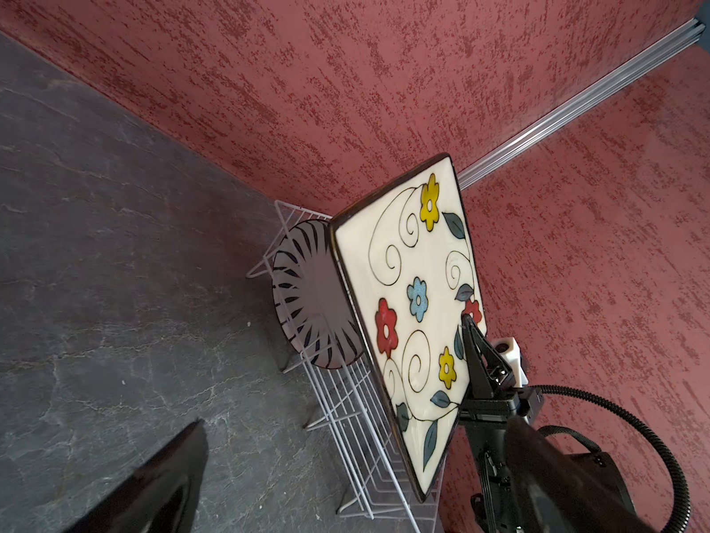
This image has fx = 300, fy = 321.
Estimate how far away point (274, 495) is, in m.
0.342
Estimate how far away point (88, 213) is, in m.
0.309
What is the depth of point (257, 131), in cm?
53.4
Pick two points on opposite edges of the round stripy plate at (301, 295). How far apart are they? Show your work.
True span ≈ 20.1 cm
Edges: (291, 229), (331, 368)
Apparent span = √((331 - 291)² + (368 - 229)²) = 145 px
